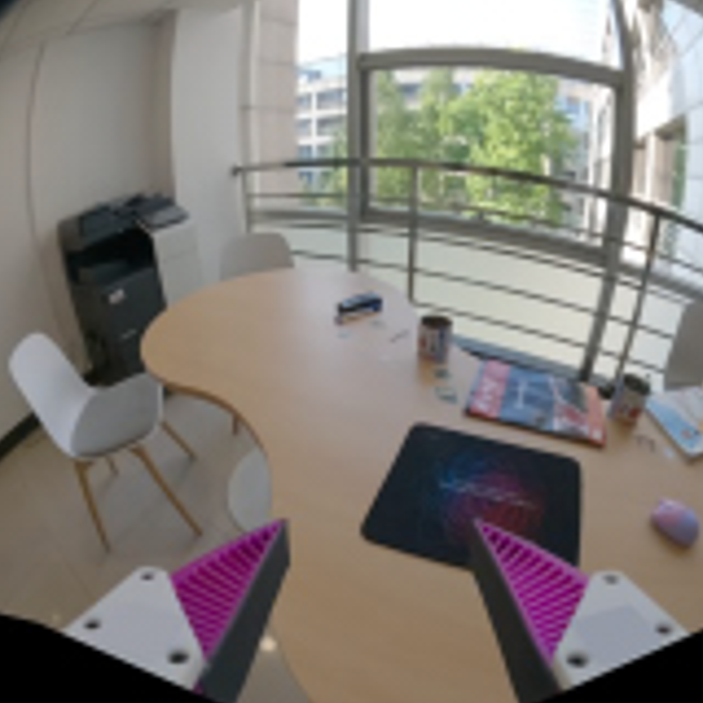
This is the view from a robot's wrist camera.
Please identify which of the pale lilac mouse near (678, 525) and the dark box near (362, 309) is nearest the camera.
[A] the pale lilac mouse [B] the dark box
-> [A] the pale lilac mouse
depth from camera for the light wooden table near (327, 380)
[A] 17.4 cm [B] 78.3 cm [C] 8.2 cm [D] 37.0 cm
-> [B] 78.3 cm
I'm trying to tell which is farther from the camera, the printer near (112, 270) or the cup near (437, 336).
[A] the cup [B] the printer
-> [B] the printer
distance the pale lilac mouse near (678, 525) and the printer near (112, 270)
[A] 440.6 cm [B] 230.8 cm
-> [B] 230.8 cm
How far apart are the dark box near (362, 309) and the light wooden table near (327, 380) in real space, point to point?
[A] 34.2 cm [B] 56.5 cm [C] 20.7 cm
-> [A] 34.2 cm
